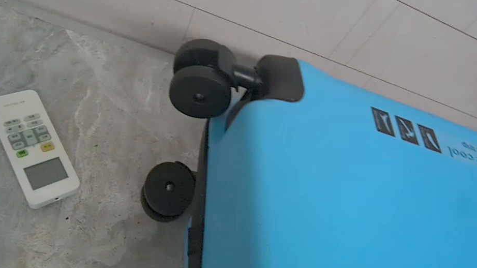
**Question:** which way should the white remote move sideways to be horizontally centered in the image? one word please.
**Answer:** Right

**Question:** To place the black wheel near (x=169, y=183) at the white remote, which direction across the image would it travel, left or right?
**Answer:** Left

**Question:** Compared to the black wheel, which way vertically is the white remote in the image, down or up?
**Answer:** Up

